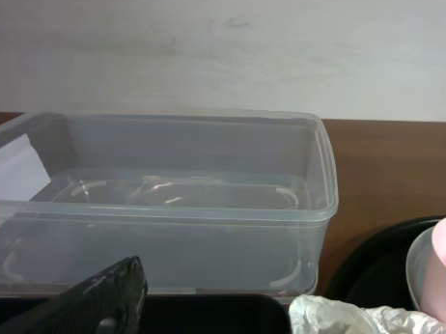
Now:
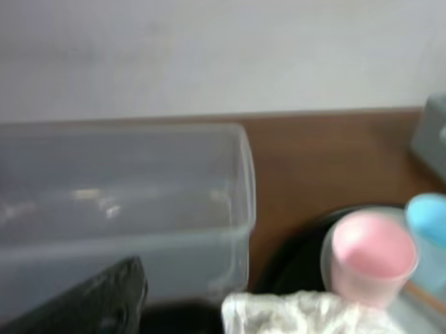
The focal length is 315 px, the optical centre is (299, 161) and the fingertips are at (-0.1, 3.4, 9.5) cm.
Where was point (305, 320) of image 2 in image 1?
out of view
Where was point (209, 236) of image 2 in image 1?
[280, 221]
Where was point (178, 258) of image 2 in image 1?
[242, 242]
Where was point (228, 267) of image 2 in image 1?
[293, 268]
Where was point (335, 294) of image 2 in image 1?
[429, 316]
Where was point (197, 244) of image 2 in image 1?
[266, 227]
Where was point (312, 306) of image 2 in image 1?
[399, 326]
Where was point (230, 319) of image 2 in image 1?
[298, 325]
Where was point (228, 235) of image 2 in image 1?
[302, 220]
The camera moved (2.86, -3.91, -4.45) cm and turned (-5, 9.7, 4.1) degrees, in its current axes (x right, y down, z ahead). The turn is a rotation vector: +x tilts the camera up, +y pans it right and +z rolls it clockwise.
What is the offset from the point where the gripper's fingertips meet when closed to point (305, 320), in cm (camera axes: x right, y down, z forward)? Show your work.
Same point in image 1: out of view, so can't triangulate
Estimated depth ≈ 27.8 cm
Right of the camera = (x - centre x) · depth / focal length = (305 - 299) · 27.8 / 315 = 0.5 cm
Down from the camera = (y - centre y) · depth / focal length = (320 - 161) · 27.8 / 315 = 14.0 cm
From the fingertips = (right, down, depth) - fingertips = (0.5, 14.0, 27.8) - (-0.1, 3.4, 9.5) = (0.6, 10.6, 18.3) cm
Would closing now pinch that exact spot? no
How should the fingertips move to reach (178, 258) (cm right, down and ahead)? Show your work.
Same point in image 1: (242, 242)
Lens distortion: small
Without the rotation = (242, 242) rotated by (5, -9.7, -4.1) degrees = (192, 222)
Shift in y = 222 - 258 = -36 px
Pixels from centre = 222 - 161 = 61 px
Depth = (focal length · move down - pixels from centre · move ahead) / shift = (315 · (-3.91) - 61 · (-4.45)) / (-36) = (-1231.65 - (-271.45)) / (-36) = -960.2 / (-36) = 26.7 cm
Right of the camera ≈ -10.4 cm
Down from the camera ≈ 8.3 cm
From the fingertips = (right, down, depth) - fingertips = (-10.4, 8.3, 26.7) - (-0.1, 3.4, 9.5) = (-10.3, 4.9, 17.2) cm
Would closing now pinch that exact spot? no
